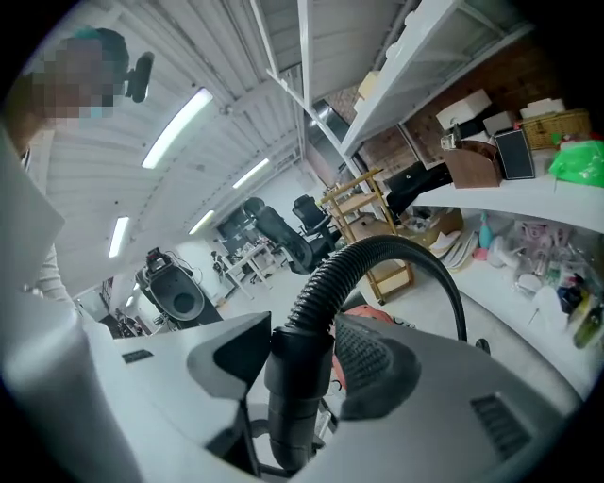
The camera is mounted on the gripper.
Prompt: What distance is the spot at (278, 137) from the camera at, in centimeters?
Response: Roughly 340.9 cm

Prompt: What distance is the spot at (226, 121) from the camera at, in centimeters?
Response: Roughly 170.1 cm

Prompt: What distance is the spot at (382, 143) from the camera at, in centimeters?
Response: Roughly 123.3 cm

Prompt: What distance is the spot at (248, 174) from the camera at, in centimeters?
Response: Roughly 346.5 cm

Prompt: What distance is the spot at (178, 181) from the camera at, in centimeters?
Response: Roughly 230.0 cm

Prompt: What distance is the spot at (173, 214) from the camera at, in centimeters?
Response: Roughly 305.0 cm

